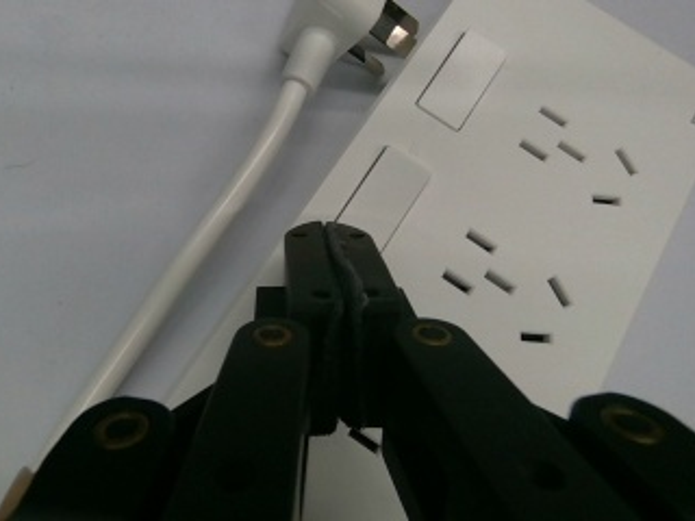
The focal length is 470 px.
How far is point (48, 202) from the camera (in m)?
0.135
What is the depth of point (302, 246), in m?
0.092
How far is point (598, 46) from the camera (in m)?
0.134
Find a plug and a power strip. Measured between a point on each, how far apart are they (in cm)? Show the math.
Plug: pixel (326, 27), depth ≈ 12.8 cm
Power strip: pixel (515, 170), depth ≈ 12.4 cm
Gap across the image ≈ 6.3 cm
Depth gap = 12.8 - 12.4 = 0.4 cm
Straight-line distance = sqrt(gap across the image^2 + depth gap^2) = sqrt(6.3^2 + 0.4^2) = 6.3 cm
